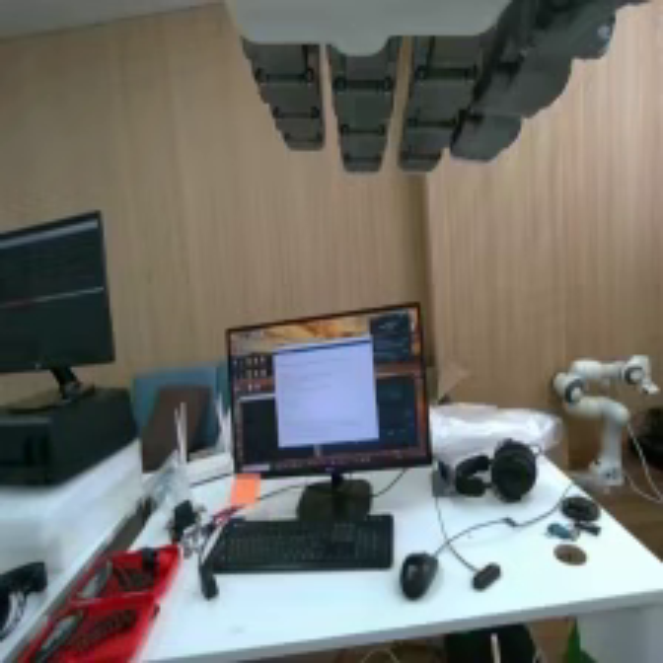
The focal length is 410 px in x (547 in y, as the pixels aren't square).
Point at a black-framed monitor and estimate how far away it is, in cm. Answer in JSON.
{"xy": [338, 395], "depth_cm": 106.9}
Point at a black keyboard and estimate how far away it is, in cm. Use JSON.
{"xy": [244, 546], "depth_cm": 96.0}
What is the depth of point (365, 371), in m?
1.060
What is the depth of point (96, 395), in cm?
119.4
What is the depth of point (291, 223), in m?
2.673
